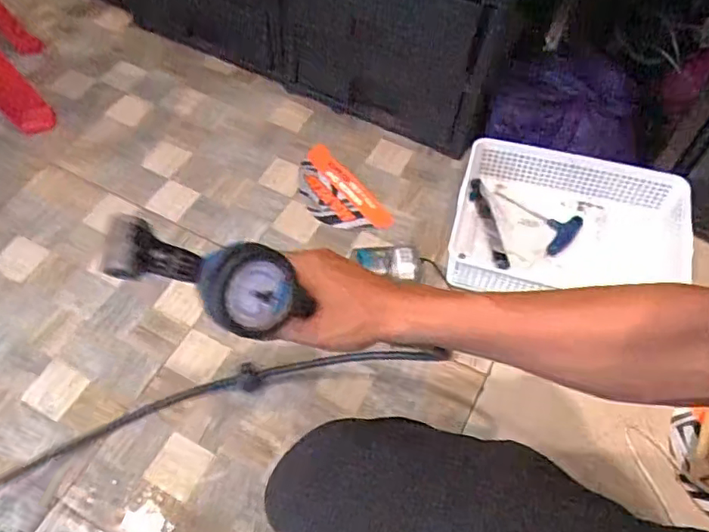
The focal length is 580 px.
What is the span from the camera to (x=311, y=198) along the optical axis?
3.139ft

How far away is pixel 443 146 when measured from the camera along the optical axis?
1123 mm

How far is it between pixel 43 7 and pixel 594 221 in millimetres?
1174

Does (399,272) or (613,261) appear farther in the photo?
(613,261)

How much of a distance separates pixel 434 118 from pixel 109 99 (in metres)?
0.594

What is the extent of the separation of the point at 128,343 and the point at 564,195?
0.714m

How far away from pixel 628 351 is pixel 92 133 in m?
0.944

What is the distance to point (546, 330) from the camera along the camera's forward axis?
427 millimetres

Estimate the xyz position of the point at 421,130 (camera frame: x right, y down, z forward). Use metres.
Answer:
(0.126, -0.255, 1.091)

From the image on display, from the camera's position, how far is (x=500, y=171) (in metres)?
0.962

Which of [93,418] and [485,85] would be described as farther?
[485,85]

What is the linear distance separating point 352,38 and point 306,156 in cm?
20.7

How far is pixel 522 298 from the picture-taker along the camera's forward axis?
17.28 inches

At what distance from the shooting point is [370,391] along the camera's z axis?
78.7 centimetres

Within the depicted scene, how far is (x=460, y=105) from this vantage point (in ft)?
3.249

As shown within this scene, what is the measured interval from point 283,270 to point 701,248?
79.1 cm

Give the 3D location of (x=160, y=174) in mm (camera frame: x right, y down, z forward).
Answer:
(-328, -155, 979)

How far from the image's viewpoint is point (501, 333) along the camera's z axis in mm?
433

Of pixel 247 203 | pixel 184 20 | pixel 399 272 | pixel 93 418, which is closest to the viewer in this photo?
pixel 93 418

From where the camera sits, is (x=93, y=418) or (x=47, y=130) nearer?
(x=93, y=418)

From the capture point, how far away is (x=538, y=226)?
36.52 inches

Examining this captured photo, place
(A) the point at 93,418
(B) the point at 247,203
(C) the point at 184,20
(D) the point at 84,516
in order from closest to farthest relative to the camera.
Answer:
(D) the point at 84,516
(A) the point at 93,418
(B) the point at 247,203
(C) the point at 184,20

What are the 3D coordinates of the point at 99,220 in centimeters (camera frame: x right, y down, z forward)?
(-40.2, -7.2, 91.2)
